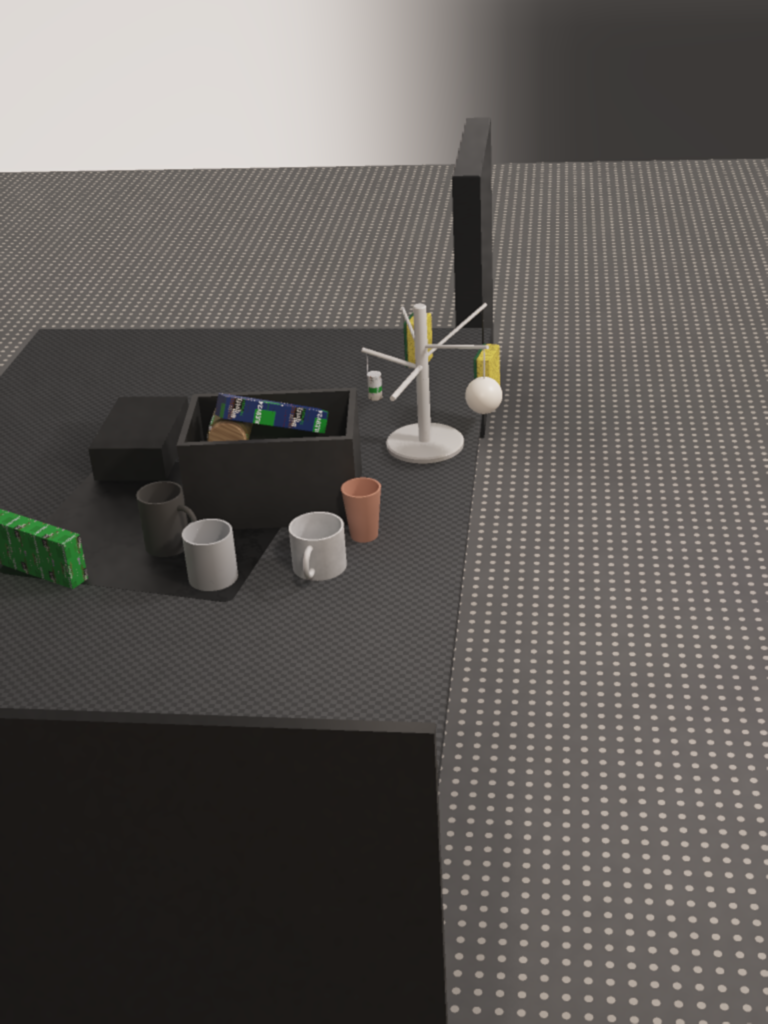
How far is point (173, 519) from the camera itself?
2.289 metres

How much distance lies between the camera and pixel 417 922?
71.11 inches

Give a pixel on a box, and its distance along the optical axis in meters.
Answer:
(271, 413), 2.352 meters

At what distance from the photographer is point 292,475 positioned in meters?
2.328

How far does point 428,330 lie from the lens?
2.620m

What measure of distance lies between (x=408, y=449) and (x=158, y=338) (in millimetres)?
848

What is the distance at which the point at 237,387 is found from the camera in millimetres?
2887

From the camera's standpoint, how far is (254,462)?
2.316 meters

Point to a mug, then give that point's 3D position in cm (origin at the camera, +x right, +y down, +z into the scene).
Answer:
(317,546), at (-10.8, 5.6, 219.7)

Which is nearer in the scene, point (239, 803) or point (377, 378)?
point (239, 803)

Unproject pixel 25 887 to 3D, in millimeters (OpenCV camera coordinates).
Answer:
(-493, 516, 1859)

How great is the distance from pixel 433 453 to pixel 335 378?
432mm

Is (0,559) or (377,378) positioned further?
(377,378)

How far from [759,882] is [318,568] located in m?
1.074

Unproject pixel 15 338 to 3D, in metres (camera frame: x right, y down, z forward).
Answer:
(-1.369, -0.644, 5.026)

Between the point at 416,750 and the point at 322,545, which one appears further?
the point at 322,545

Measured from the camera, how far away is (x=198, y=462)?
231.7 cm

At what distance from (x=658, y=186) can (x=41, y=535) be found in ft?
15.086

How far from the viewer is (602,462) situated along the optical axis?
13.076 ft
